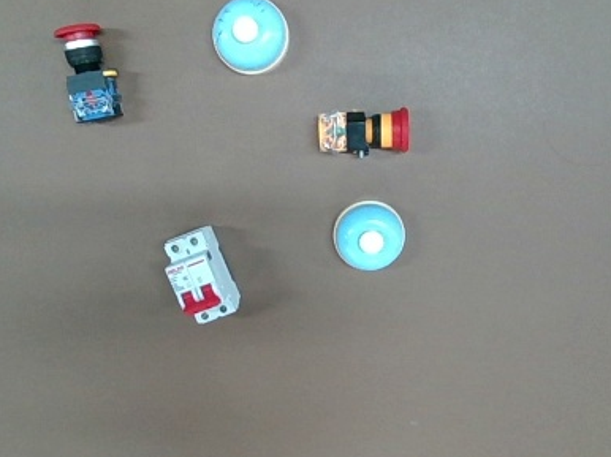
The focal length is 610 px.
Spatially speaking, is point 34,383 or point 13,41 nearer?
point 13,41

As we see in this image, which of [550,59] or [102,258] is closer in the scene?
[550,59]

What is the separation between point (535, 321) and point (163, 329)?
351 millimetres

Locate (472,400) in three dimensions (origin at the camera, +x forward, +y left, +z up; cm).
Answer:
(58.0, -16.2, -16.7)

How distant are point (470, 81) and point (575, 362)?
283 millimetres

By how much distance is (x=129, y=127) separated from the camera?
553 mm

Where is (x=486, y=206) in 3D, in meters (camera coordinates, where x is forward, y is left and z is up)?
(0.549, -0.164, 0.020)

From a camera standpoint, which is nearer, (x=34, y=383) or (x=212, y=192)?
(x=212, y=192)

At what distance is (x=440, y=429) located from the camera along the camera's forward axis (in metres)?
0.586

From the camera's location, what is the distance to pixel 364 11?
52.8 cm

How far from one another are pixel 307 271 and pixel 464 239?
0.146 meters

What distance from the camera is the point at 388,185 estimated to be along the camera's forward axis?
1.807ft

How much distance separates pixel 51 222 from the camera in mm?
570

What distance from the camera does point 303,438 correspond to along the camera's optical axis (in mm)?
594

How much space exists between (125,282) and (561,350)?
0.416m

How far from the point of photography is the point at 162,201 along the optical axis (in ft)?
1.846

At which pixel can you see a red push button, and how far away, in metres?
(86, 73), 0.519 metres

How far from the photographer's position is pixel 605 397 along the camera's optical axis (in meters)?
0.573
